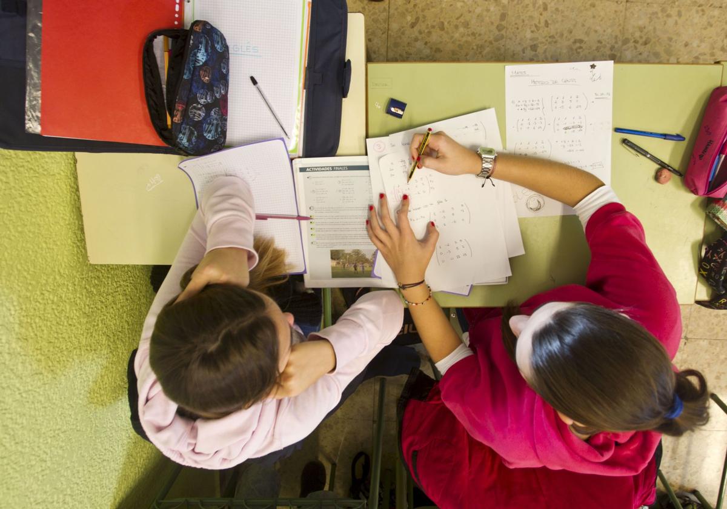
1. Distance from camera: which is greater, the spot at pixel x=358, y=208 or the blue patterned pencil case @ x=189, y=88? Reply in plain English.
Looks like the spot at pixel x=358, y=208.
2. If you measured straight from the blue ballpoint pen @ x=650, y=134 to the spot at pixel x=117, y=20 with a ruler, what would you get? Roughly is fine. Reply in plain English.
The distance is about 101 cm.
3. Which sits in front relative to the camera, the spot at pixel x=441, y=245 or the spot at pixel x=139, y=18? Reply in plain English.
The spot at pixel x=139, y=18, by the look of it.
